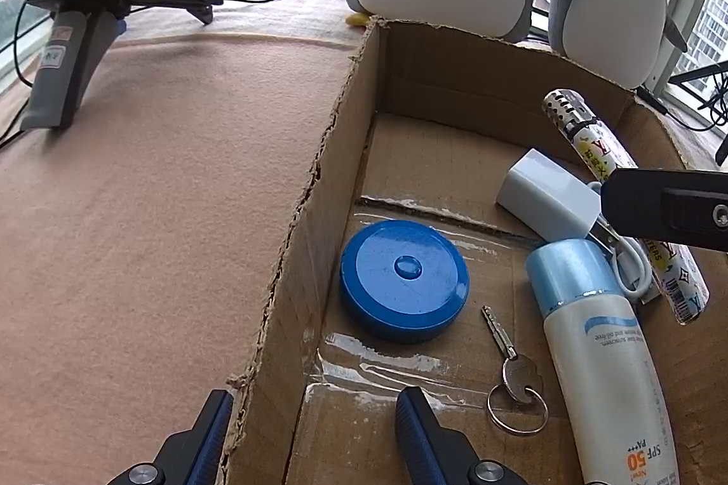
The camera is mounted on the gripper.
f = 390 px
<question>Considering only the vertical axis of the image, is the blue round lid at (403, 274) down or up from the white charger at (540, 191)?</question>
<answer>down</answer>
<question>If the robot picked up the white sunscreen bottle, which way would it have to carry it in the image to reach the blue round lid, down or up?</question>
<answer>up</answer>
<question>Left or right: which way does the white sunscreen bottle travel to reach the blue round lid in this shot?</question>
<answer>left</answer>
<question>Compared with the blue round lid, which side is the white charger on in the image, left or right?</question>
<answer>right</answer>
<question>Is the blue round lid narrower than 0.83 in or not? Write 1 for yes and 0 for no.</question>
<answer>0</answer>
